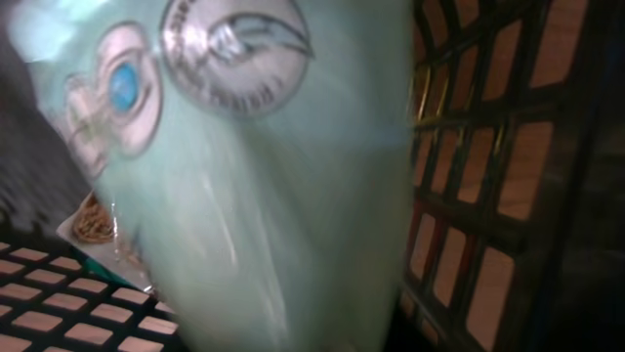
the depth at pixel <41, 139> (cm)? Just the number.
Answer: 31.4
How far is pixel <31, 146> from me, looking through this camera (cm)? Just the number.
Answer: 31.3
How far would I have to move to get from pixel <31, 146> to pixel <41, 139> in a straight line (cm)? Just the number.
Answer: 1.1
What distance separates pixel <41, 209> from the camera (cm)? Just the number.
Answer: 31.8
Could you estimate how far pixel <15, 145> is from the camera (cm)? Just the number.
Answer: 30.5
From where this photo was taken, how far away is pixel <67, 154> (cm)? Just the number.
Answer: 31.6
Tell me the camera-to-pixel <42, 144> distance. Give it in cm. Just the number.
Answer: 31.4
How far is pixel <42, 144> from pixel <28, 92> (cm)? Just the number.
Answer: 5.1
